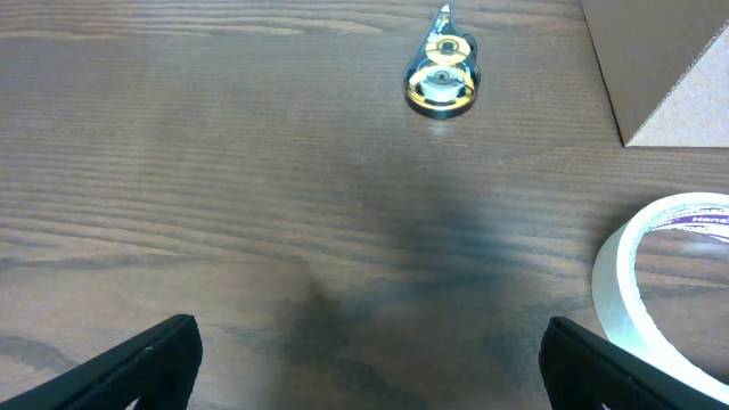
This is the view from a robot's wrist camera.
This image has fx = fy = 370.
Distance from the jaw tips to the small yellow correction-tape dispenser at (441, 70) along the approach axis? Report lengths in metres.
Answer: 0.170 m.
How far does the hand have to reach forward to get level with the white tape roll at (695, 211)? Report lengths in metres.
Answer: 0.078 m.
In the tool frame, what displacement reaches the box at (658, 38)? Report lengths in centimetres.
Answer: Right by 13.7 cm, then up by 6.7 cm, then forward by 11.9 cm.
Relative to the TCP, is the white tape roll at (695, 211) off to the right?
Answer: Yes.
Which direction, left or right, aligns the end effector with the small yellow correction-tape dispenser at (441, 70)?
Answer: Right.
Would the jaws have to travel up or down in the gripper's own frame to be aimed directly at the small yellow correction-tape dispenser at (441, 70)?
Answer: Up.
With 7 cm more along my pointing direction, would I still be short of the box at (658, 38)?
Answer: Yes.
